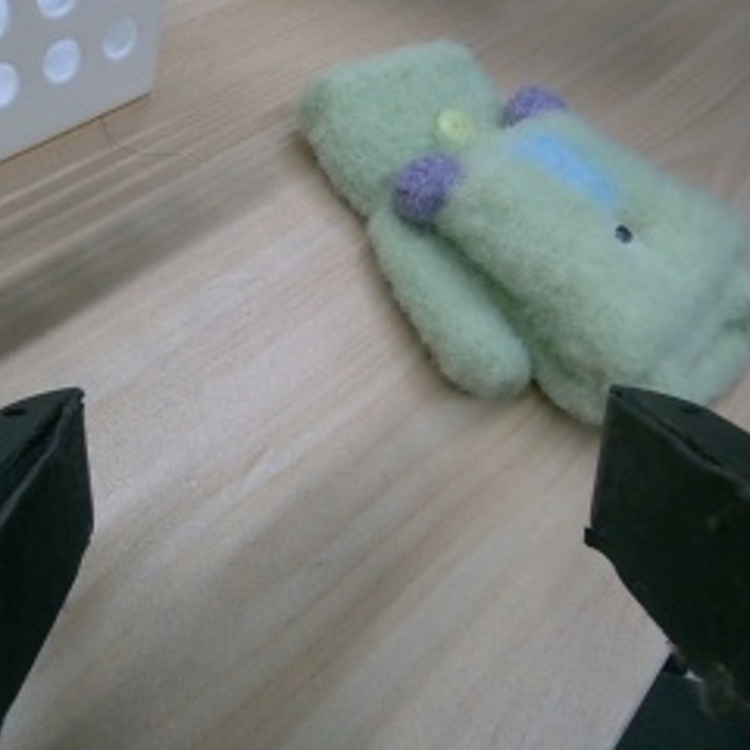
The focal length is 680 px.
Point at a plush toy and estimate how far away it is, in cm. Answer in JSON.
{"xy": [573, 282], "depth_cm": 13.3}
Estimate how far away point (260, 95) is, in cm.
18.1
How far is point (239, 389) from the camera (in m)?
0.136
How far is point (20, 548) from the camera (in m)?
0.071
